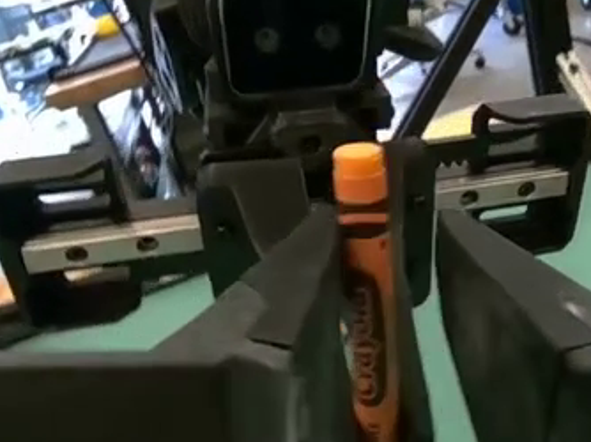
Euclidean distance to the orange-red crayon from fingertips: 19mm
